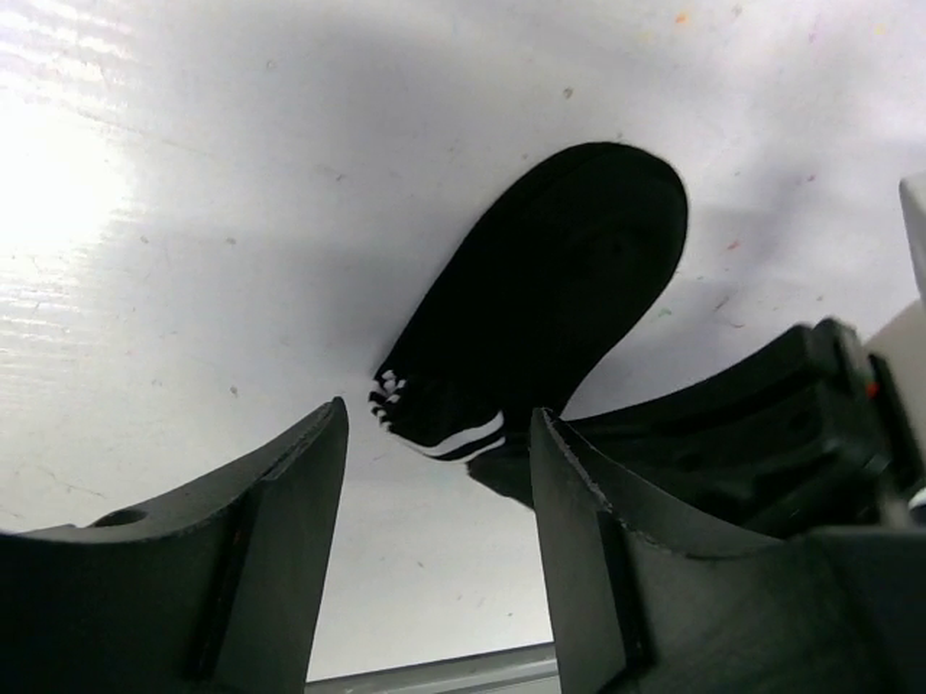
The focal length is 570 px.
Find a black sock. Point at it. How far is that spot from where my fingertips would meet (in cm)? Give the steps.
Where the fingertips would meet: at (438, 418), depth: about 14.9 cm
Black sock: at (565, 263), depth: about 20.3 cm
Ahead = object depth - fingertip depth = 20.3 - 14.9 = 5.4 cm
Right of the fingertips: about 4.3 cm
Down from the fingertips: about -4.9 cm
Total distance = sqrt(ahead^2 + right^2 + down^2) = sqrt(5.4^2 + 4.3^2 + (-4.9)^2) = 8.5 cm
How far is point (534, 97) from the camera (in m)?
0.173
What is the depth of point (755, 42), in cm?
19.1
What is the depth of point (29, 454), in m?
0.171
